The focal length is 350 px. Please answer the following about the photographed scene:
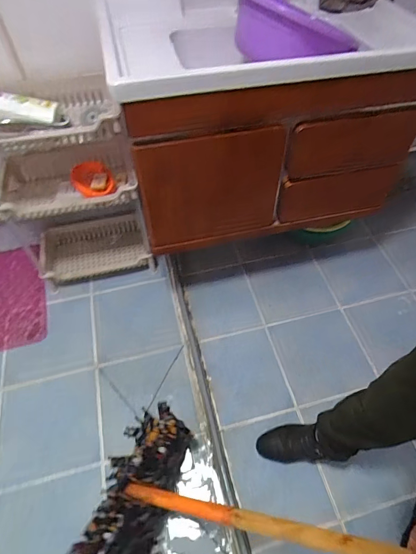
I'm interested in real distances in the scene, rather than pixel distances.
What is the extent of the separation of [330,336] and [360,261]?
15.92 inches

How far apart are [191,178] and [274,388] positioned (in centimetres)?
71.1

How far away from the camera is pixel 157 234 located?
1007 mm

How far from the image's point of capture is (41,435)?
1069 mm

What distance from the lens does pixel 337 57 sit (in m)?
0.736

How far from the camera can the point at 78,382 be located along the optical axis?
1155 millimetres

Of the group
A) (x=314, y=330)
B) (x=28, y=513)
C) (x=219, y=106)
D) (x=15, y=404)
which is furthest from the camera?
(x=314, y=330)

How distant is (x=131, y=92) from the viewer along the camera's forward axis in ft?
2.245

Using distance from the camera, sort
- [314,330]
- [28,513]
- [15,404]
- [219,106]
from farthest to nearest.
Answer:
1. [314,330]
2. [15,404]
3. [28,513]
4. [219,106]

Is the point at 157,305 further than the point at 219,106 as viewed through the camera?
Yes

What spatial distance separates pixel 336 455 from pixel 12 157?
127.6cm

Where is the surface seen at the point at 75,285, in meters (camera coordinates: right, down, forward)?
(-0.504, 0.030, 1.363)

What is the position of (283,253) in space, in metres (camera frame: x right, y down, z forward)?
(0.318, -0.099, 1.459)

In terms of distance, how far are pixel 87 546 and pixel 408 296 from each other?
4.211 ft

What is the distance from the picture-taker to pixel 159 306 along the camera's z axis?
4.357ft

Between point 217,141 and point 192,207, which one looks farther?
point 192,207

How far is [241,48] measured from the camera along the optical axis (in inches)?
37.51

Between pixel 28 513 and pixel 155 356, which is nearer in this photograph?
pixel 28 513

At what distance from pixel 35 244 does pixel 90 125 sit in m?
0.730

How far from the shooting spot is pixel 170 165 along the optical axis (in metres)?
0.850

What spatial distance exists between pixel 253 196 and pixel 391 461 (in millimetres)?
858

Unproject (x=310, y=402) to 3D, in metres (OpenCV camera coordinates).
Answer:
(0.329, 0.400, 1.109)

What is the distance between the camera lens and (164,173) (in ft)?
2.840
